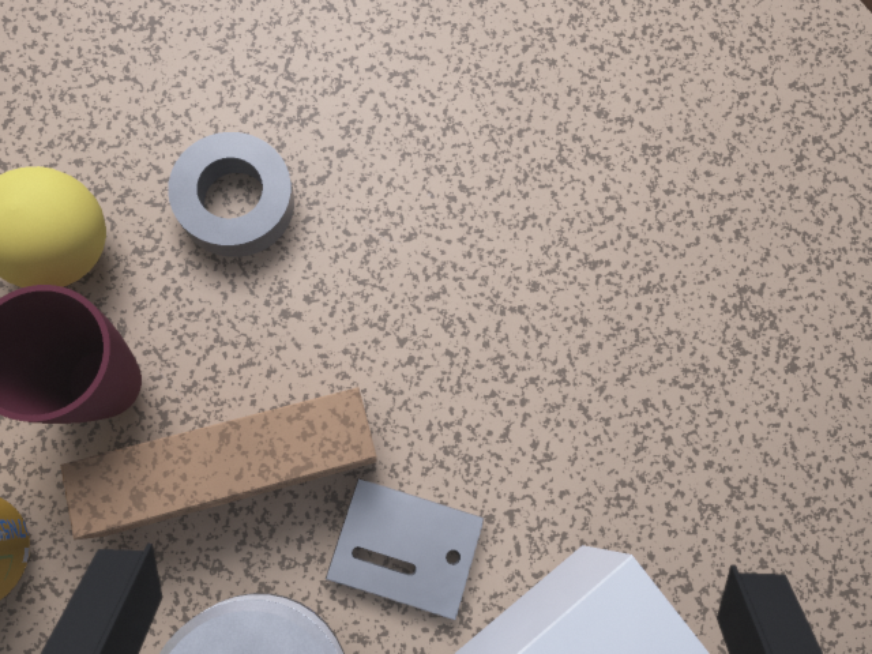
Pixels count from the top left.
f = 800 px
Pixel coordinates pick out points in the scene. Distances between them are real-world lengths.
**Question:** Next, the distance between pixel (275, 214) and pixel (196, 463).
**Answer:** 0.126 meters

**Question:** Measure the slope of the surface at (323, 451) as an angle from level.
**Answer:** 0°

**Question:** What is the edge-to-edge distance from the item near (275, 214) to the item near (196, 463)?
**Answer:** 0.085 meters

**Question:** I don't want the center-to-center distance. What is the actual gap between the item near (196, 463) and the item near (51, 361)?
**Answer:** 0.015 meters

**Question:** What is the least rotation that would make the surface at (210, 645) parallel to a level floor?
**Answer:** 0°

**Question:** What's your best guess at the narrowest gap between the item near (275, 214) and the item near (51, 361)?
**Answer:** 0.059 meters

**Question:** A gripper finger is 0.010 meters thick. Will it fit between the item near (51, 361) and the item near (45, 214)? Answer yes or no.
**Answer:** yes

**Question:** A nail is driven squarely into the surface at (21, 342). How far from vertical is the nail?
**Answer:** 84°

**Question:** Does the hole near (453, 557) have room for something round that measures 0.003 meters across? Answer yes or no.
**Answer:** yes

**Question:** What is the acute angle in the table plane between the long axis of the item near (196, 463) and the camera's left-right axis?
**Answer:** 15°

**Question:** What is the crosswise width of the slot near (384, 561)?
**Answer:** 0.006 meters

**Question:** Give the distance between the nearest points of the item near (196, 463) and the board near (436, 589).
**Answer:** 0.005 meters

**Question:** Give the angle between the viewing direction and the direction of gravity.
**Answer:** 13°

